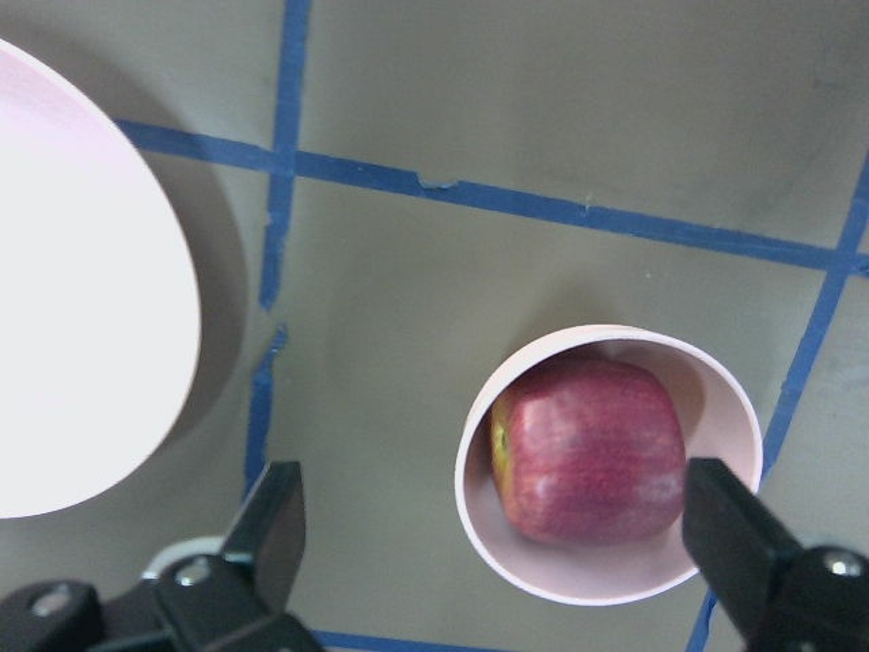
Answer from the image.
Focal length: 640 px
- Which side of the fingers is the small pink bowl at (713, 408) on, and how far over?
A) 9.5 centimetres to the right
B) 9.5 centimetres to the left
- A) 9.5 centimetres to the right
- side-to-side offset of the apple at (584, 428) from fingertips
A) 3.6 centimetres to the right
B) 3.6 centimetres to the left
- A) 3.6 centimetres to the right
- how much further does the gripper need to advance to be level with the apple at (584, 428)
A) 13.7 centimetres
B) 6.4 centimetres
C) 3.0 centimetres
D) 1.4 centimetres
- B) 6.4 centimetres
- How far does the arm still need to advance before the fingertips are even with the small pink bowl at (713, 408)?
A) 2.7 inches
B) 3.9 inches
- B) 3.9 inches
